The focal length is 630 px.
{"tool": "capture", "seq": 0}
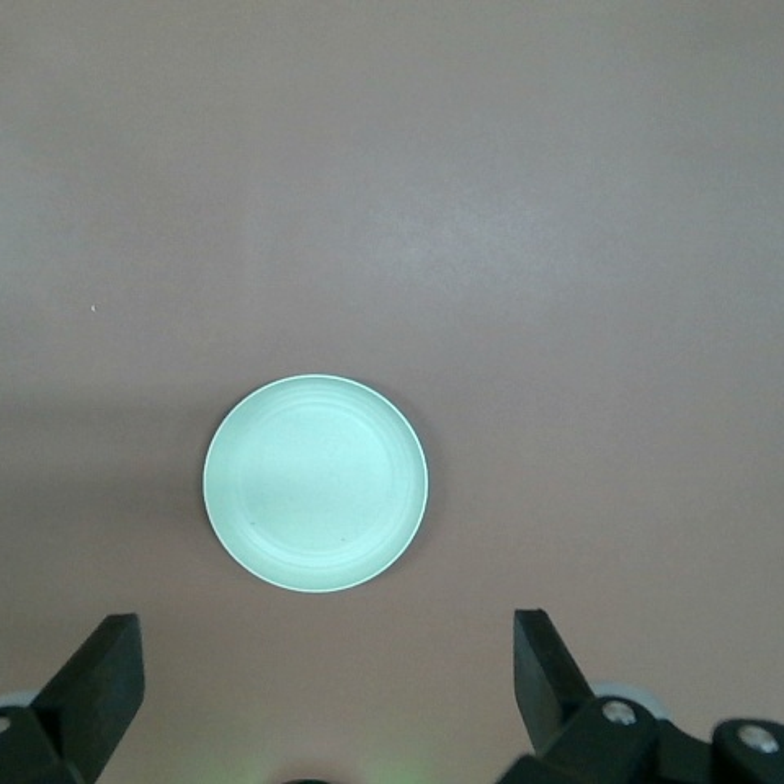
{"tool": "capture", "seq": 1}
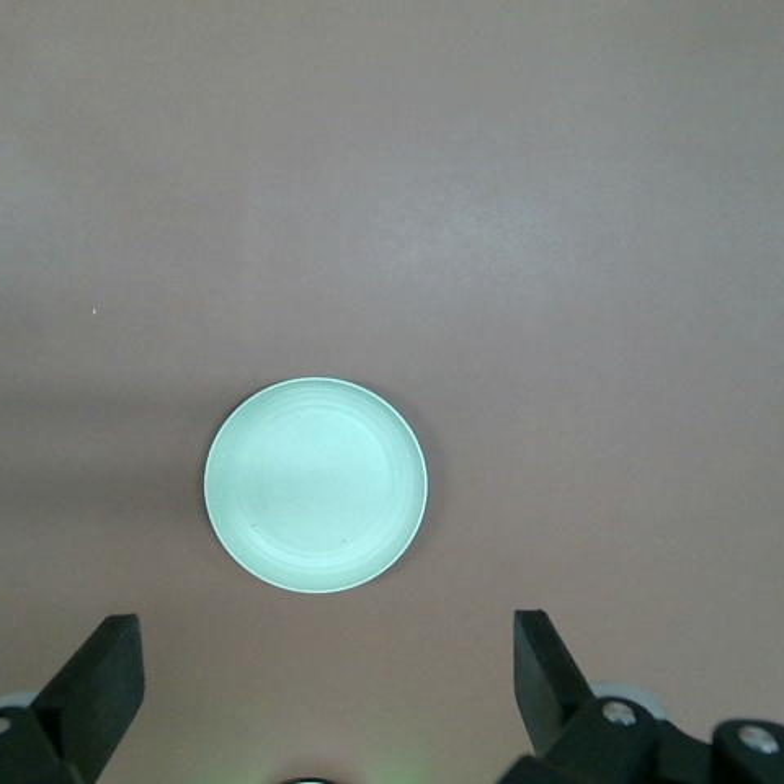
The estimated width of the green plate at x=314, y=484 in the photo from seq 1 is 23cm.
